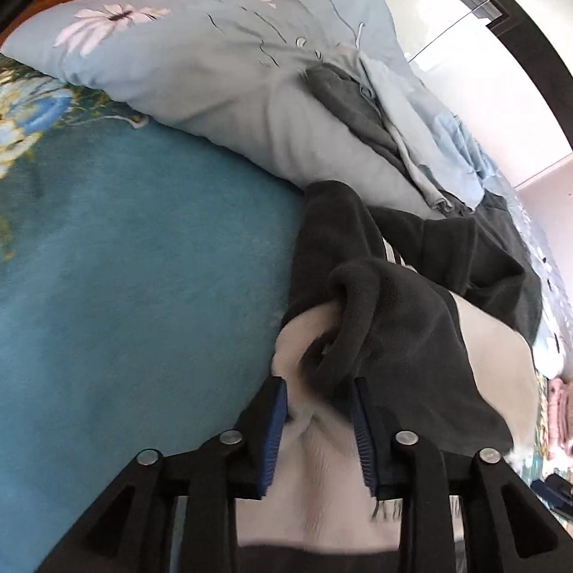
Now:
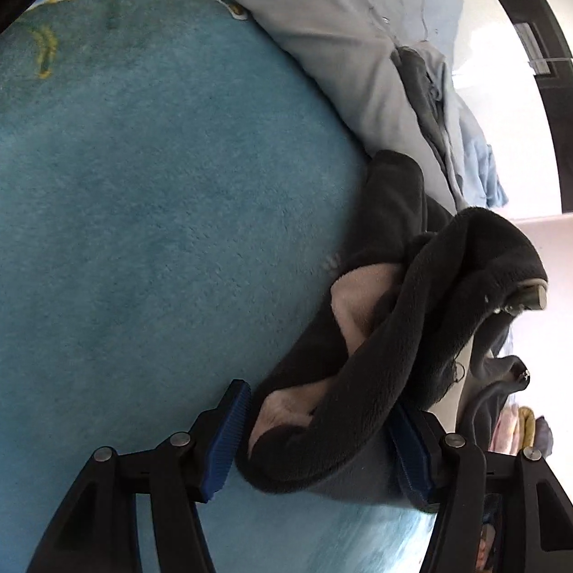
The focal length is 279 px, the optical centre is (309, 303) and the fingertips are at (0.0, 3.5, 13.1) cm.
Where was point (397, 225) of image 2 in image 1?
[328, 261]
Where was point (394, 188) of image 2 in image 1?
[323, 222]
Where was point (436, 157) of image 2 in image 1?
[387, 158]
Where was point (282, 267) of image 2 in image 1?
[224, 342]
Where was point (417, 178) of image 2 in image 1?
[348, 200]
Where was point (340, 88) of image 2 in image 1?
[245, 146]
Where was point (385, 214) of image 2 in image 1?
[313, 256]
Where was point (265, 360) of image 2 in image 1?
[222, 421]
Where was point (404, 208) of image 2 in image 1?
[336, 239]
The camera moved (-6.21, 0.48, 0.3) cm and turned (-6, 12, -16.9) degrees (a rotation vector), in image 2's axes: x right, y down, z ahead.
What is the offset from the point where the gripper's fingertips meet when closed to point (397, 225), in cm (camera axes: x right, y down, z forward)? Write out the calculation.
Match in image 1: (328, 261)
Lens distortion: small
Corrected for the turn = (328, 261) rotated by (6, -12, 16.9) degrees = (286, 230)
Disparity in x = 286 − 397 = -111 px
Pixels from centre = 286 − 309 = -23 px
Depth = (focal length × move right − pixels from centre × move ahead) / disparity = (279 × (-6.21) − (-23) × 0.3) / (-111) = (-1732.59 − (-6.9)) / (-111) = -1725.69 / (-111) = 15.5 cm
Right of the camera ≈ 5.3 cm
Down from the camera ≈ -4.6 cm
Offset = (right, down, depth) − fingertips = (5.3, -4.6, 15.5) − (0.0, 3.5, 13.1) = (5.3, -8.1, 2.4) cm
Between the fingers? no
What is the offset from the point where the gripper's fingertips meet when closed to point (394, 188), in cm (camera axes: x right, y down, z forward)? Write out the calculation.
Match in image 1: (323, 222)
Lens distortion: significant, but it mostly cancels in the depth
Corrected for the turn = (323, 222) rotated by (6, -12, 16.9) degrees = (293, 189)
Disparity in x = 293 − 394 = -101 px
Pixels from centre = 293 − 309 = -16 px
Depth = (focal length × move right − pixels from centre × move ahead) / disparity = (279 × (-6.21) − (-16) × 0.3) / (-101) = (-1732.59 − (-4.8)) / (-101) = -1727.79 / (-101) = 17.1 cm
Right of the camera ≈ 5.8 cm
Down from the camera ≈ -7.8 cm
Offset = (right, down, depth) − fingertips = (5.8, -7.8, 17.1) − (0.0, 3.5, 13.1) = (5.8, -11.3, 4.0) cm
Between the fingers? no
